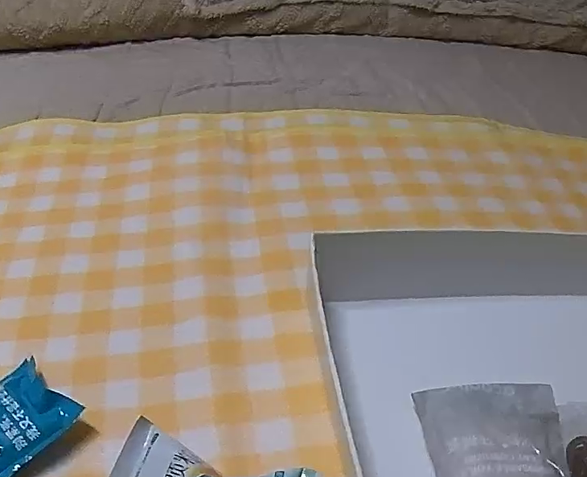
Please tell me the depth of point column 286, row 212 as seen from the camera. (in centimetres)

44.8 centimetres

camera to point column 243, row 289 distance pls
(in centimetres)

37.8 centimetres

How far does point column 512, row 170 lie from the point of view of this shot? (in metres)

0.526 metres

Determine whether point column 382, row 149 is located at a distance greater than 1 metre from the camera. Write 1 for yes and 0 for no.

0

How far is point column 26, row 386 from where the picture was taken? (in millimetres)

287 millimetres

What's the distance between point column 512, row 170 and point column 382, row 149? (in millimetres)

120 millimetres

